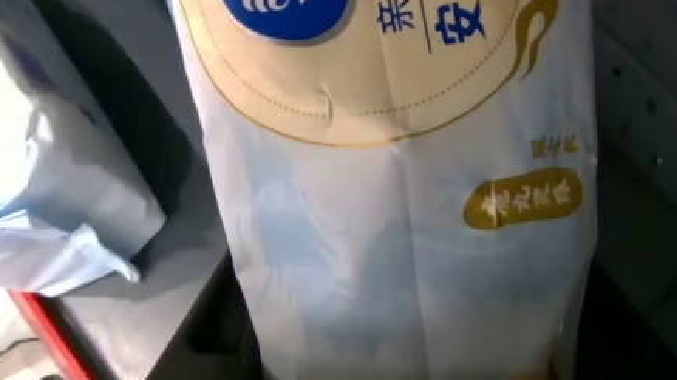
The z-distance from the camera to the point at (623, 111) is 27.0cm.
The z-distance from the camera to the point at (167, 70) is 29.5cm.
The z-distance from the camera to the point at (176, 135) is 28.2cm.
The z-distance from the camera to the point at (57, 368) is 24.5cm.
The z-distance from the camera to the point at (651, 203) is 27.8cm.
